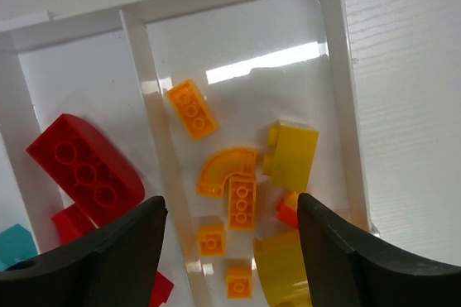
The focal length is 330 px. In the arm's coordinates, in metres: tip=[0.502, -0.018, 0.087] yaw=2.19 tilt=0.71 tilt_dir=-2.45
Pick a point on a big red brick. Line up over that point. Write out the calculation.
Big red brick: at (84, 170)
Spot straight below the gripper: (238, 180)
Error right in the image: about -0.086 m
Error up in the image: about 0.009 m
Image right, in the arm's axes = (cos(yaw), sin(yaw)) = (cos(2.19), sin(2.19)) = (-0.580, 0.814)
Image up, in the arm's axes = (-sin(yaw), cos(yaw)) = (-0.814, -0.580)
Move = error right * image right + error up * image up = -0.086 * (-0.580, 0.814) + 0.009 * (-0.814, -0.580) = (0.043, -0.075) m
New position = tip + move = (0.502, -0.018) + (0.043, -0.075) = (0.545, -0.093) m
Length of the move = sqrt(0.043^2 + (-0.075)^2) = 0.086 m
Lined up before the move (within 0.02 m)? 0.086 >= 0.02, so no
